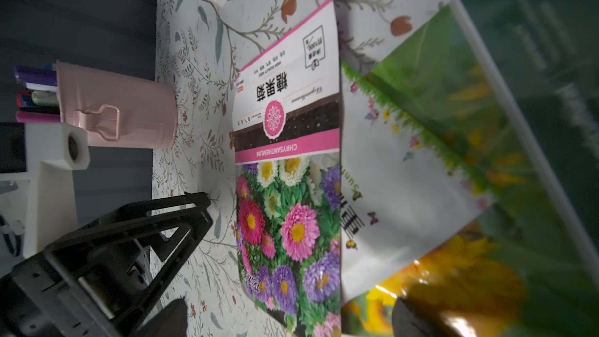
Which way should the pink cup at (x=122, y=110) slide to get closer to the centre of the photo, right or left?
Right.
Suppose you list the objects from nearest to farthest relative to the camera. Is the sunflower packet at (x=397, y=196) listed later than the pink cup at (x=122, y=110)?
No.
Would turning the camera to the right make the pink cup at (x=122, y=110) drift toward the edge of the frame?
Yes.
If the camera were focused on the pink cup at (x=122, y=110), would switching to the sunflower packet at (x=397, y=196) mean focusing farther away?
No.
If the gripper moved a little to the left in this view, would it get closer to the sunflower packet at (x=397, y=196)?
No.
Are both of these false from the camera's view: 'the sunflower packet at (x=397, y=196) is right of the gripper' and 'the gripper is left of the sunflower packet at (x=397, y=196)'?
No.
